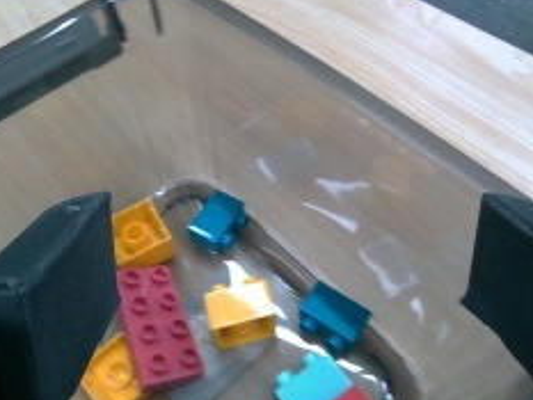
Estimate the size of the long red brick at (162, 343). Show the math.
True size: about 6.4 cm
Opposite edges: (139, 268), (175, 386)
Size in pixels = sqrt((175 - 139)^2 + (386 - 268)^2) = 123 px
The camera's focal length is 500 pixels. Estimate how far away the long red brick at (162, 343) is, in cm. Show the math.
Depth = focal length * true size / size in pixels = 500 * 6.4 / 123 = 26.0 cm
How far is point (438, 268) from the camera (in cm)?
20.0
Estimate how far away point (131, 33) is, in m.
0.241
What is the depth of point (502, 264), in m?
0.086
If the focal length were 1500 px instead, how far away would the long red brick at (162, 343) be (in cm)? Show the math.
Depth = focal length * true size / size in pixels = 1500 * 6.4 / 123 = 78.0 cm
